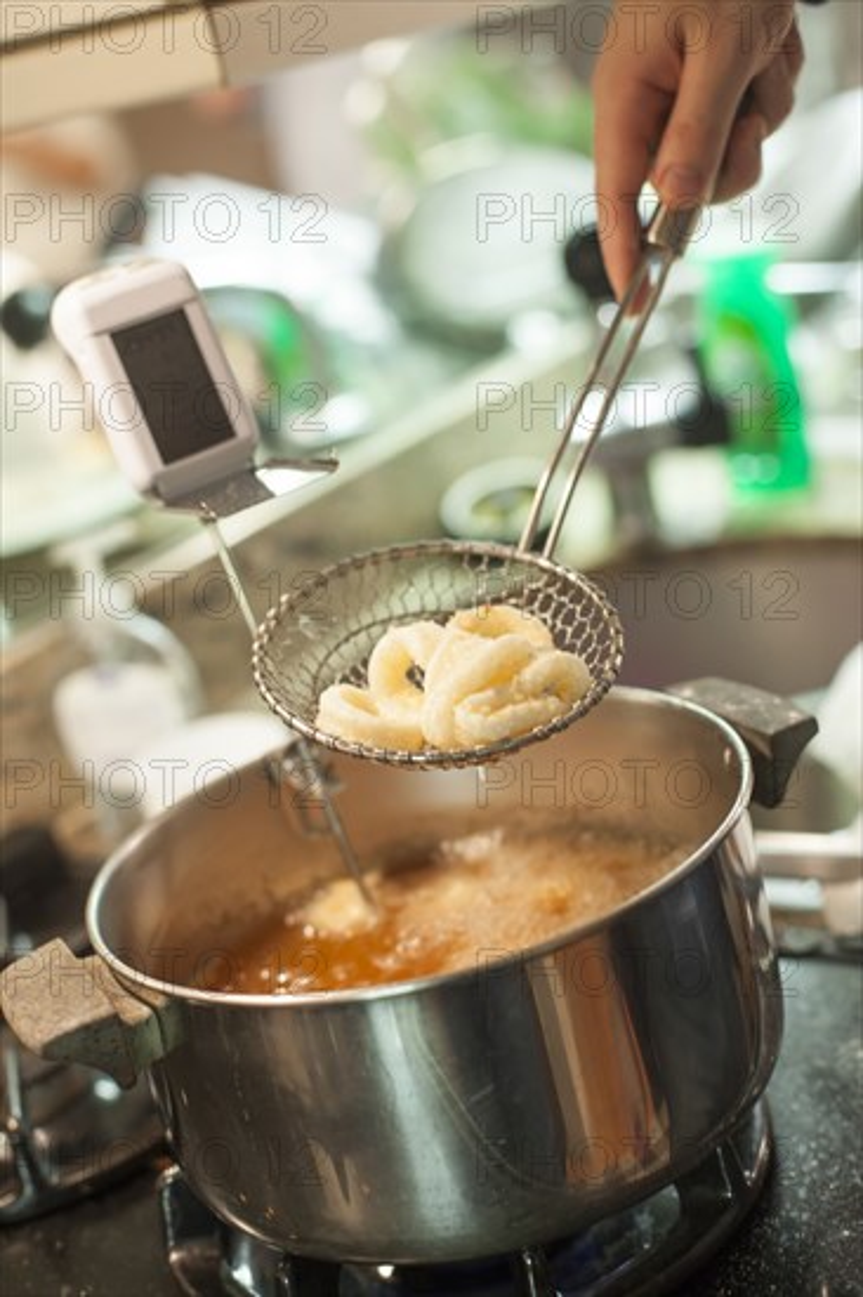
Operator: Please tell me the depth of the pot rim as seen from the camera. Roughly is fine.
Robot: 793 mm.
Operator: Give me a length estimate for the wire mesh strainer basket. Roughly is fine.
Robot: 146 mm.
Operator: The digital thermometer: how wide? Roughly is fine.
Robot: 52 mm.
